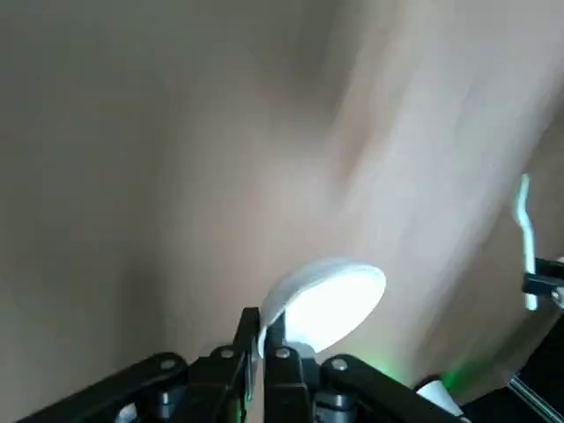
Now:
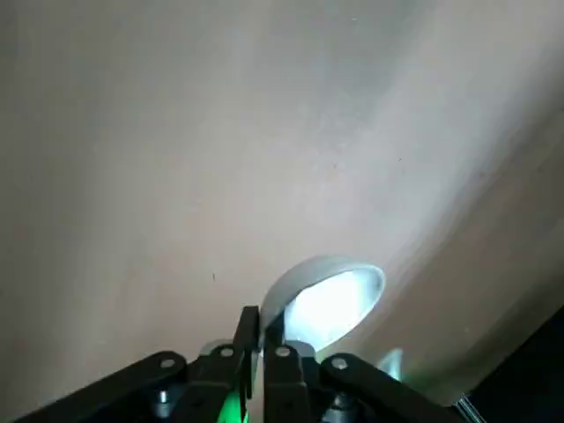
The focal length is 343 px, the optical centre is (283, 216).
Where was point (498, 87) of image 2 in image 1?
[509, 122]
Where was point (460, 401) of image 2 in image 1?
[511, 381]
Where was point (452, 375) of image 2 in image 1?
[501, 358]
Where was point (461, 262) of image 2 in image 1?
[496, 260]
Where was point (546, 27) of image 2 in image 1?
[540, 72]
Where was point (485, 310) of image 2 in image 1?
[522, 295]
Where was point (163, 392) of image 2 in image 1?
on the gripper
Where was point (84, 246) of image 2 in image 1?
[217, 315]
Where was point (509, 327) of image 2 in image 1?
[547, 305]
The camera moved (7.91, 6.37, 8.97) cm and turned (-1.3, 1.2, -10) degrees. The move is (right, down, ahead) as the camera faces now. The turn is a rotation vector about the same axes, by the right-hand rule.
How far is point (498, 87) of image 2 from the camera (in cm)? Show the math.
Match in image 1: (509, 122)
Lens distortion: small
Corrected for the turn = (509, 122) rotated by (1.3, -1.2, 10) degrees = (513, 155)
Parallax in y = 155 − 87 = 68 px
Pixels from centre = 155 − 216 = -61 px
Depth = (focal length × move down − pixels from centre × move ahead) / parallax = (343 × 6.37 − (-61) × 8.97) / 68 = (2184.91 − (-547.17)) / 68 = 2732.08 / 68 = 40.2 cm
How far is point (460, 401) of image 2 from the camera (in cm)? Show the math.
Match in image 1: (511, 381)
Lens distortion: small
Corrected for the turn = (511, 381) rotated by (1.3, -1.2, 10) degrees = (468, 405)
Parallax in x = 468 − 460 = 8 px, too small to triangulate
Depth by eye ≈ 120.1 cm
